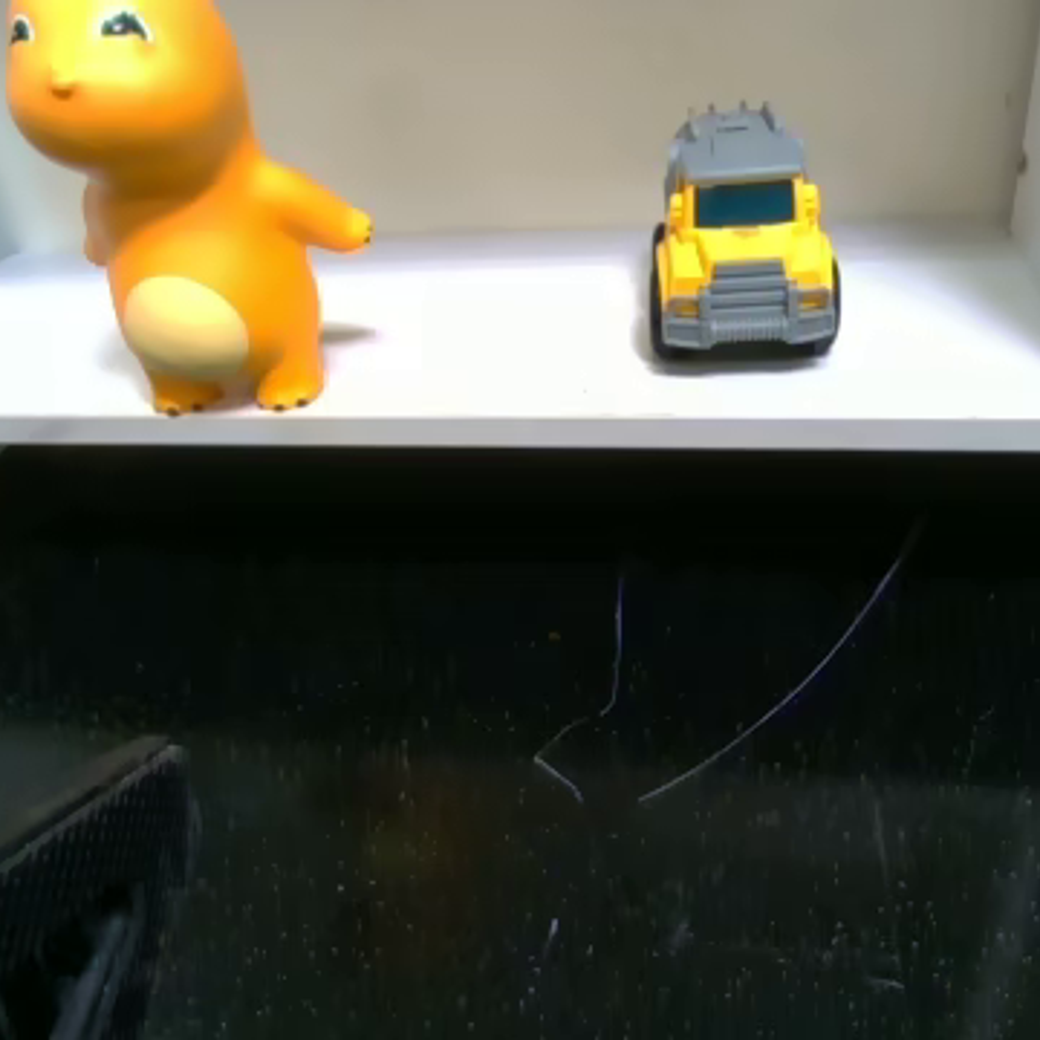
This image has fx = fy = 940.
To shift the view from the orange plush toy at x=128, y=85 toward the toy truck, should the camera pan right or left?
Right
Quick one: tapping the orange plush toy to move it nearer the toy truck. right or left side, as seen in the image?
Left
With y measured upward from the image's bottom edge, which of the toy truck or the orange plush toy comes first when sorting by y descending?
The orange plush toy
